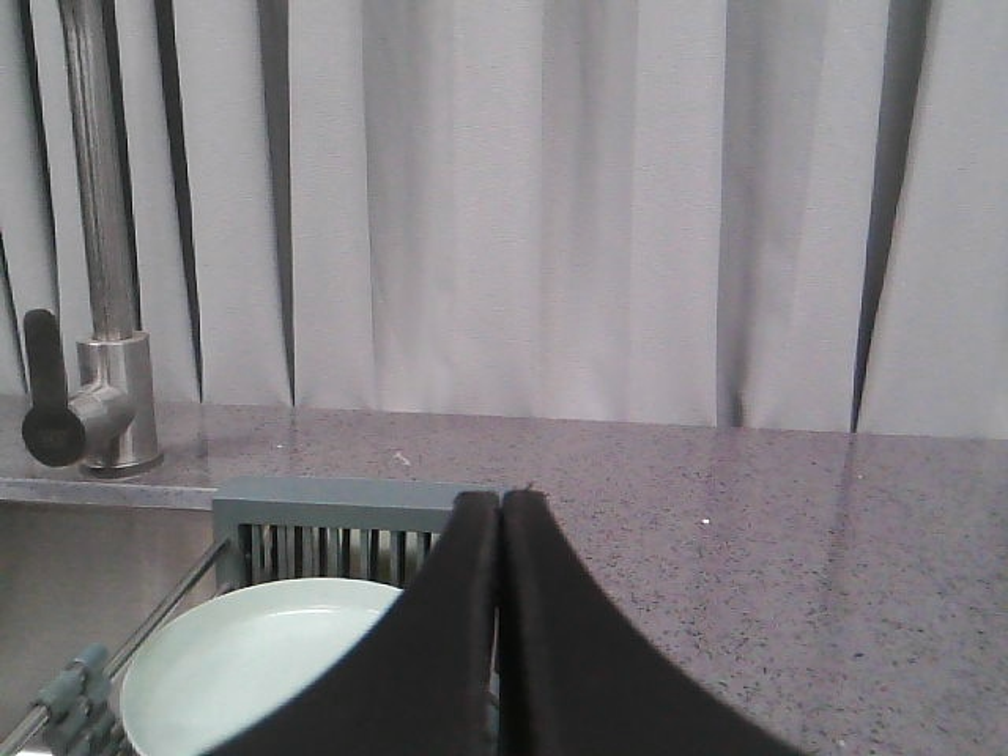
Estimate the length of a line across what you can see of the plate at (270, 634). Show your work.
Actual size: about 13.6 cm
Edge pixels: (125, 729), (355, 579)
Size in pixels = sqrt((355 - 125)^2 + (729 - 579)^2) = 275 px
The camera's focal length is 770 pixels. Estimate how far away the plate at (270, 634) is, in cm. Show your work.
Depth = focal length * actual size / size in pixels = 770 * 13.6 / 275 = 38.1 cm
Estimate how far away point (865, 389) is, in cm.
67.3
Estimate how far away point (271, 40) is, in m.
0.623
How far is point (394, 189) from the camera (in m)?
0.655
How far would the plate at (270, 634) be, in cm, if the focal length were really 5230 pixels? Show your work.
Depth = focal length * actual size / size in pixels = 5230 * 13.6 / 275 = 258.6 cm
